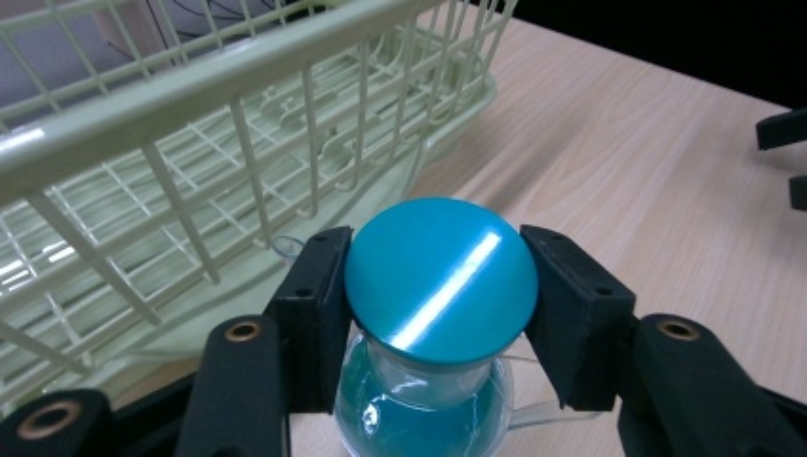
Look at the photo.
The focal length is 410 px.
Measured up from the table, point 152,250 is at 3.0 cm.
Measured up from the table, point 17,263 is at 3.0 cm.
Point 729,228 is 0.0 cm above the table.
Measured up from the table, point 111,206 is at 3.1 cm.
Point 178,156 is 3.1 cm above the table.
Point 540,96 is 0.0 cm above the table.
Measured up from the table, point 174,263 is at 3.1 cm.
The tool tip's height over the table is 12.2 cm.
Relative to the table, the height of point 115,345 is 4.5 cm.
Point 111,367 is 4.9 cm above the table.
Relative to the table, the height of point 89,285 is 2.3 cm.
